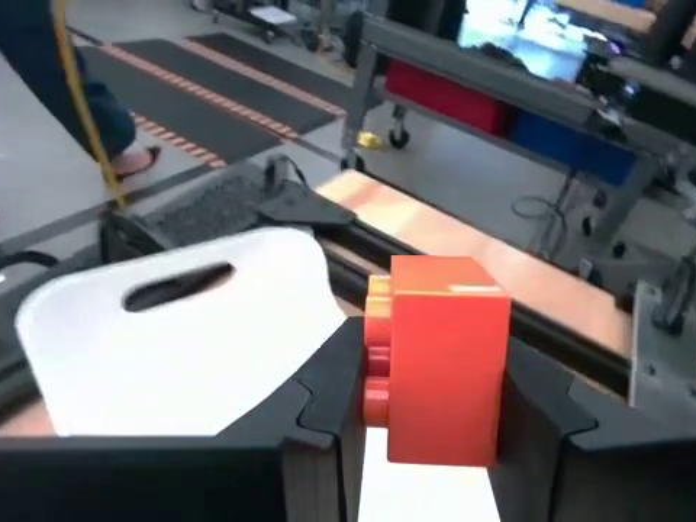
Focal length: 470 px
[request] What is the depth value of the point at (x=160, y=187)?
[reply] Estimated at 1.71 meters.
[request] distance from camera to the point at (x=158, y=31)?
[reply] I'd say 3.07 meters.
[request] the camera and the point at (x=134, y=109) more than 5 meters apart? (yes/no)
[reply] no
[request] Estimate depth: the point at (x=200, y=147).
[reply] Roughly 1.97 meters.
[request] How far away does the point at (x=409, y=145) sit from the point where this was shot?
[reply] About 2.50 meters.
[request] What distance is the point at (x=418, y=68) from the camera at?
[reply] About 1.81 meters from the camera.
